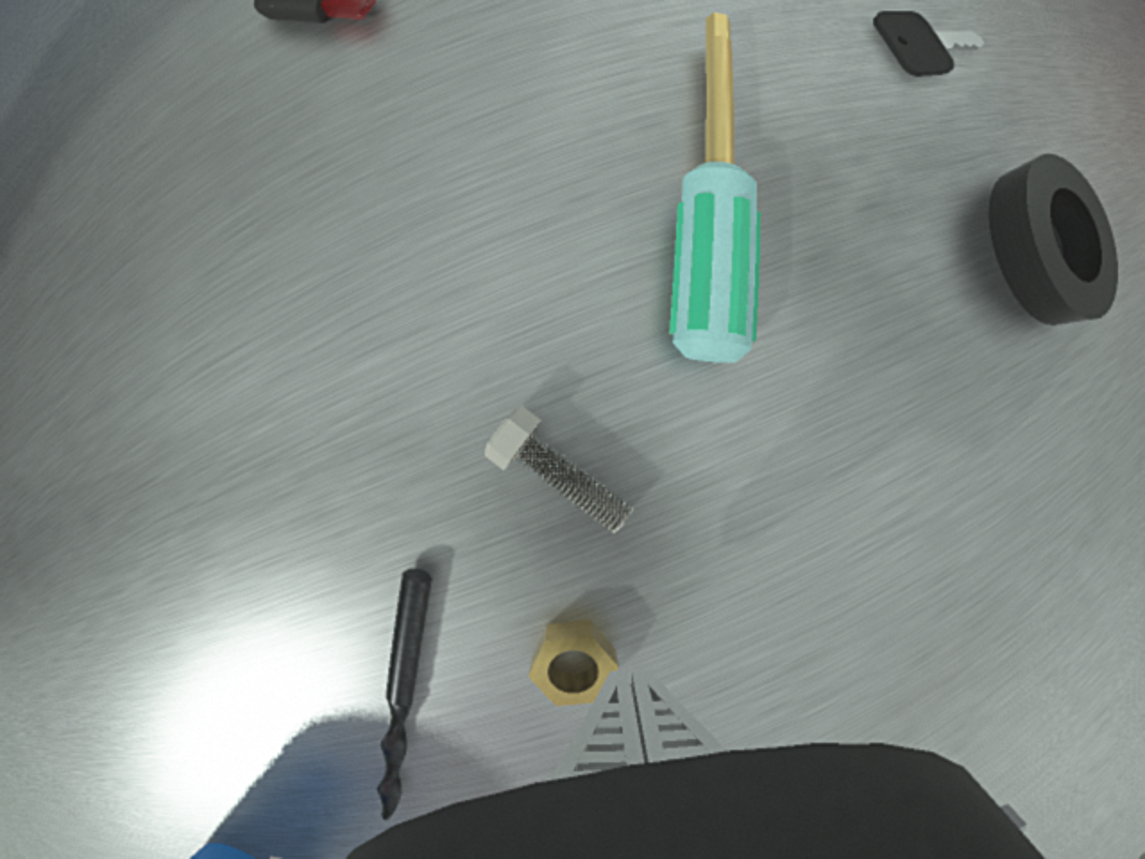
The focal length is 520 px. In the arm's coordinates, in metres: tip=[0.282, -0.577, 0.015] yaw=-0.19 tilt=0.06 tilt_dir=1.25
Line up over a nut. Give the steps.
Nut: pixel (568, 682)
Spot straight below the gripper: (618, 630)
Offset right in the picture ≈ -0.014 m
Offset up in the picture ≈ -0.013 m
Picture right, in the arm's axes = (cos(yaw), sin(yaw)) = (cos(-0.19), sin(-0.19)) = (0.982, -0.189)
Picture up, in the arm's axes = (-sin(yaw), cos(yaw)) = (0.189, 0.982)
Move = offset right × picture right + offset up × picture up = -0.014 × (0.982, -0.189) + (-0.013) × (0.189, 0.982) = (-0.016, -0.010) m
Target = tip + move = (0.282, -0.577) + (-0.016, -0.010) = (0.266, -0.587) m
Distance to move = √((-0.016)² + (-0.010)²) = 0.019 m
Lined up before the move (within 0.02 m)? 0.019 < 0.02, so yes
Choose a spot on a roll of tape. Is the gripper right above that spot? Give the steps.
Roll of tape: pixel (1036, 247)
Spot straight below the gripper: (618, 630)
Offset right in the picture ≈ 0.125 m
Offset up in the picture ≈ 0.106 m
Picture right, in the arm's axes = (cos(yaw), sin(yaw)) = (cos(-0.19), sin(-0.19)) = (0.982, -0.189)
Picture up, in the arm's axes = (-sin(yaw), cos(yaw)) = (0.189, 0.982)
Move = offset right × picture right + offset up × picture up = 0.125 × (0.982, -0.189) + 0.106 × (0.189, 0.982) = (0.143, 0.080) m
Target = tip + move = (0.282, -0.577) + (0.143, 0.080) = (0.425, -0.497) m
Distance to move = √(0.143² + 0.080²) = 0.164 m
Lined up (within 0.02 m)? 0.164 ≥ 0.02, so no
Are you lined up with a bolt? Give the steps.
Bolt: pixel (562, 473)
Spot straight below the gripper: (618, 630)
Offset right in the picture ≈ -0.014 m
Offset up in the picture ≈ 0.043 m
Picture right, in the arm's axes = (cos(yaw), sin(yaw)) = (cos(-0.19), sin(-0.19)) = (0.982, -0.189)
Picture up, in the arm's axes = (-sin(yaw), cos(yaw)) = (0.189, 0.982)
Move = offset right × picture right + offset up × picture up = -0.014 × (0.982, -0.189) + 0.043 × (0.189, 0.982) = (-0.006, 0.045) m
Target = tip + move = (0.282, -0.577) + (-0.006, 0.045) = (0.276, -0.532) m
Distance to move = √((-0.006)² + 0.045²) = 0.045 m
Lined up (within 0.02 m)? 0.045 ≥ 0.02, so no
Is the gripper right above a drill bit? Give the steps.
Drill bit: pixel (403, 679)
Spot straight below the gripper: (618, 630)
Offset right in the picture ≈ -0.057 m
Offset up in the picture ≈ -0.012 m
Picture right, in the arm's axes = (cos(yaw), sin(yaw)) = (cos(-0.19), sin(-0.19)) = (0.982, -0.189)
Picture up, in the arm's axes = (-sin(yaw), cos(yaw)) = (0.189, 0.982)
Move = offset right × picture right + offset up × picture up = -0.057 × (0.982, -0.189) + (-0.012) × (0.189, 0.982) = (-0.058, -0.001) m
Target = tip + move = (0.282, -0.577) + (-0.058, -0.001) = (0.224, -0.578) m
Distance to move = √((-0.058)² + (-0.001)²) = 0.058 m
Lined up (within 0.02 m)? 0.058 ≥ 0.02, so no
